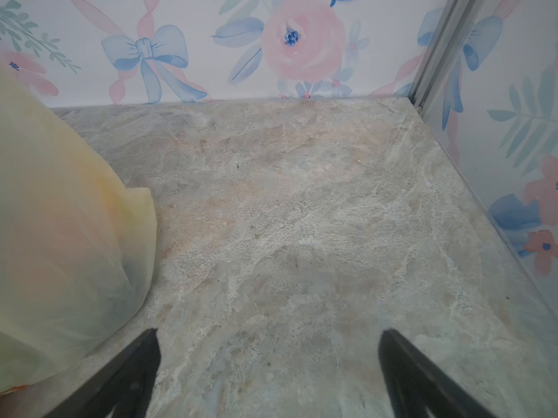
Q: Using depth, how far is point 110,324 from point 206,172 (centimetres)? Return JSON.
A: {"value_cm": 20.2}
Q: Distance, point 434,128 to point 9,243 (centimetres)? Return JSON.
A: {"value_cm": 56.9}
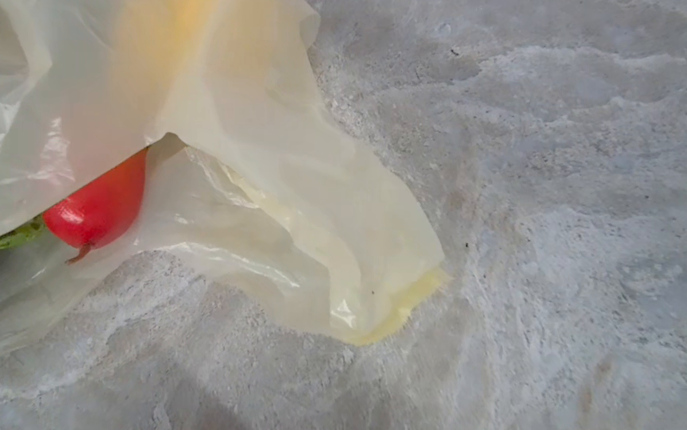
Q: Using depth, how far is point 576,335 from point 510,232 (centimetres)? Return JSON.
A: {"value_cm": 4.5}
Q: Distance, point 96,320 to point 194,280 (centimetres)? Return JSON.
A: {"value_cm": 5.4}
